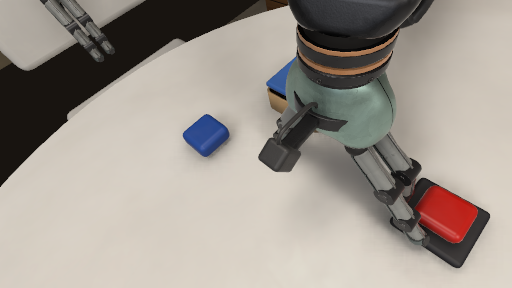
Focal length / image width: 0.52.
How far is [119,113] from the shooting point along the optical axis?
0.457 metres

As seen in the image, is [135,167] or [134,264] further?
[135,167]

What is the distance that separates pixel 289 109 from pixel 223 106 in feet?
0.589

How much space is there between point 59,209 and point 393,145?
1.343 feet

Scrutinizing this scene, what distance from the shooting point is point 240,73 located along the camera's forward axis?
1.496ft

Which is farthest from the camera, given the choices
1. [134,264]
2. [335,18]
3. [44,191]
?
[44,191]

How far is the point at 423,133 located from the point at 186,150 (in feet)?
0.992

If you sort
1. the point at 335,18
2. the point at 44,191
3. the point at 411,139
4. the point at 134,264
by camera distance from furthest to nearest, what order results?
1. the point at 44,191
2. the point at 411,139
3. the point at 134,264
4. the point at 335,18

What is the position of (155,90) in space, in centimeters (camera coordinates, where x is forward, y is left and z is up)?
(47.4, 17.3, 9.2)

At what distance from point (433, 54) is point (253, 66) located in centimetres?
26.8

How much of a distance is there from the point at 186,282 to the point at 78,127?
330mm

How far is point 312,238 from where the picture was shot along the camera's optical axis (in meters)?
0.283

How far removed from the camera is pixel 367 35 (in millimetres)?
141

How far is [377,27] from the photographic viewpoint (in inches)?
5.38

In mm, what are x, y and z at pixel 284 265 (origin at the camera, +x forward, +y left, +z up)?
(273, -28, -121)

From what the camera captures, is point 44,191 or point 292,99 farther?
point 44,191

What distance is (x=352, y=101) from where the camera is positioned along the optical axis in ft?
0.583

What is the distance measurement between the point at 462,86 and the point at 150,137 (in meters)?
0.433

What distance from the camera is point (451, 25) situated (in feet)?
1.394

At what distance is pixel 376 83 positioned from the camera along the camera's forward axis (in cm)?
17.5

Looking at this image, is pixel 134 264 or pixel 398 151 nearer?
pixel 398 151

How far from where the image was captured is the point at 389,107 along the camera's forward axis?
0.181 m

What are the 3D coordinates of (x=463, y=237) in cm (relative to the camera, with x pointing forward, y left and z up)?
(23.8, -18.0, -8.1)
